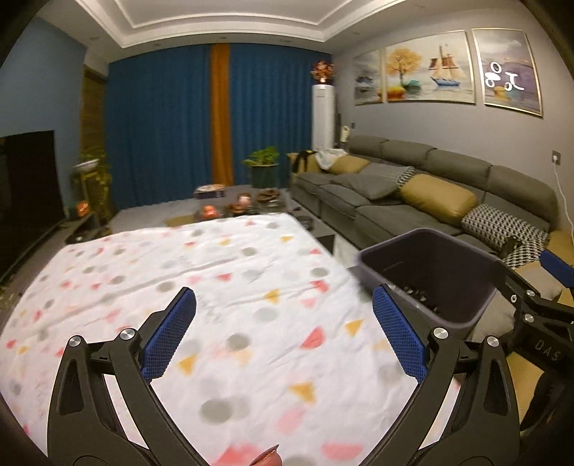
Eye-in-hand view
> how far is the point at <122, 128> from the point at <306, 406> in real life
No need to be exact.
3.5 metres
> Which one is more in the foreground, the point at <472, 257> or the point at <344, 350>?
the point at <344, 350>
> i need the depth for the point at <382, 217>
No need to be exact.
1.3 metres
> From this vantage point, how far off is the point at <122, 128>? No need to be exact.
2.2 metres
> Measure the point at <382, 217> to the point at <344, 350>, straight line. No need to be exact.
1.3 metres
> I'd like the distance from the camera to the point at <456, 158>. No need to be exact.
1.3 metres
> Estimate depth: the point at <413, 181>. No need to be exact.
1.5 metres
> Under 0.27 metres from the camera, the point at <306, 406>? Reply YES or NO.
YES
